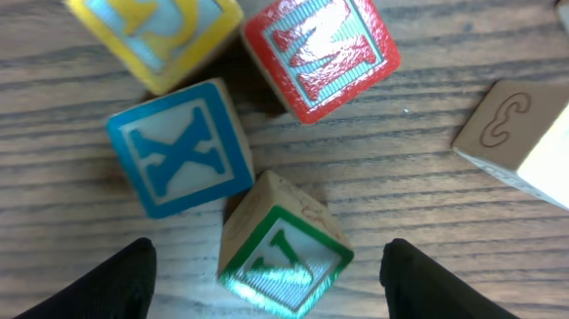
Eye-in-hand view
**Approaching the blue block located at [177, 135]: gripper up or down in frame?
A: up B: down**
A: up

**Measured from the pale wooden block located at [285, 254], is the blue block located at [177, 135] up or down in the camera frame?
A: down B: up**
B: up

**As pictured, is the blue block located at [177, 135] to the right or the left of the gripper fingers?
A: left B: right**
A: left

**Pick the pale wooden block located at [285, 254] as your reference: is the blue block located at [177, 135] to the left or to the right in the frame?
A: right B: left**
B: left

